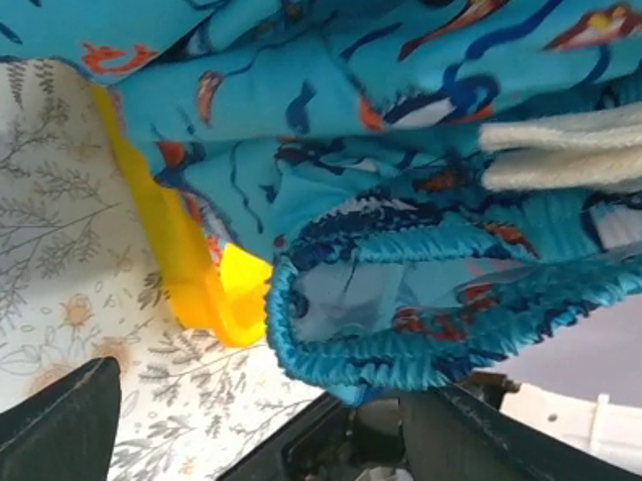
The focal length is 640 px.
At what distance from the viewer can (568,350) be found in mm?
762

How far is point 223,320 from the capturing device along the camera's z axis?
39.2 cm

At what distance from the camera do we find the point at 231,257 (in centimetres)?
48.2

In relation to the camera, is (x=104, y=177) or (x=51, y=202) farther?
(x=104, y=177)

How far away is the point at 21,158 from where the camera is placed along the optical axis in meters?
0.365

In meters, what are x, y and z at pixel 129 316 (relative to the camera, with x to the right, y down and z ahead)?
(-0.126, 0.049, 0.407)

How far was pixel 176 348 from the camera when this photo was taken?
43.3cm

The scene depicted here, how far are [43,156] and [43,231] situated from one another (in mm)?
46

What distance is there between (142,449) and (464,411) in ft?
1.116

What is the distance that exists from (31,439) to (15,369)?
28.6cm

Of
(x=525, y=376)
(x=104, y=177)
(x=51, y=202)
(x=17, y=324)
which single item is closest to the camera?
(x=17, y=324)

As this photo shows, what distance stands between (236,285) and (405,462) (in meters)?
0.212

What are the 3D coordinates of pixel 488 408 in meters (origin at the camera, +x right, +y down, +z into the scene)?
(0.028, 0.029, 0.109)

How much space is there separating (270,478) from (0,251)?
0.270 meters

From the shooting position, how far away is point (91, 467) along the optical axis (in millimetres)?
119

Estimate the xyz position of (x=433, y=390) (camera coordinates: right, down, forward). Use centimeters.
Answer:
(2.2, 2.9, 12.3)

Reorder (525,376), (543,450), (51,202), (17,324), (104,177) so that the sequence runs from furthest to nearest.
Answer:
1. (525,376)
2. (104,177)
3. (51,202)
4. (17,324)
5. (543,450)

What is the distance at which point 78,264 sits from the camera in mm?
384

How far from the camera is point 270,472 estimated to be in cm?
48.8

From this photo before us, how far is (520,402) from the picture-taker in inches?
18.54

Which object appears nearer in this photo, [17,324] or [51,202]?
[17,324]

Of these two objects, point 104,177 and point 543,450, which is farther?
point 104,177

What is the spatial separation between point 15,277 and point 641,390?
2.144ft
